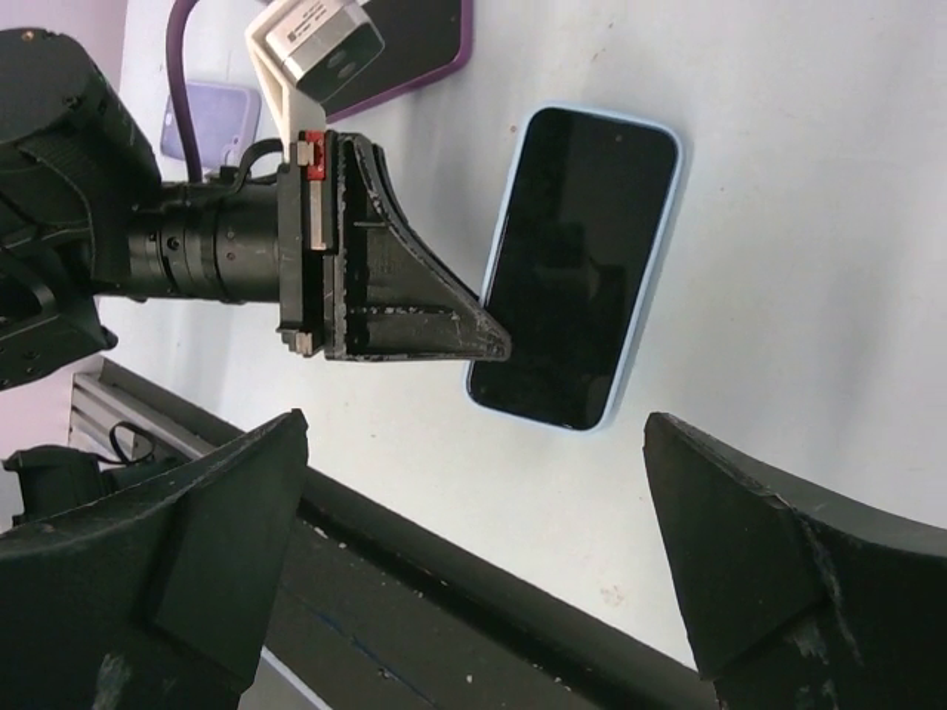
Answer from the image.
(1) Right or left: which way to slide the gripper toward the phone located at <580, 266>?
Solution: right
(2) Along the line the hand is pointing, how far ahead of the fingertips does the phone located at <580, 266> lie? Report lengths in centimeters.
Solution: 13.5
